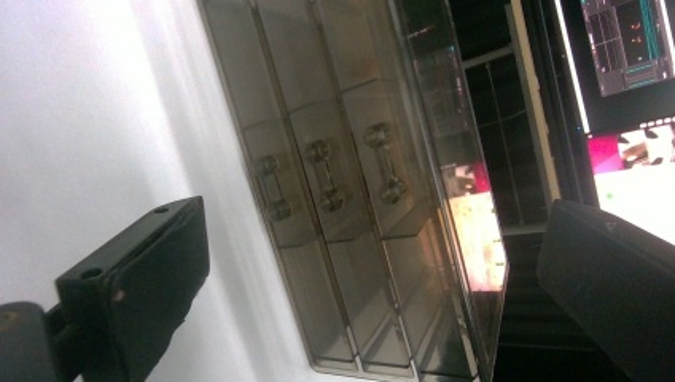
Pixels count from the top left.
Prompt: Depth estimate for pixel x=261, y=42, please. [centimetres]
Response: 17.4

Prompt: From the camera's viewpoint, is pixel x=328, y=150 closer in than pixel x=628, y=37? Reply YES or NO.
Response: YES

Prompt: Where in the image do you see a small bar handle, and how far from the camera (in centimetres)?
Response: x=323, y=174, 17.5 centimeters

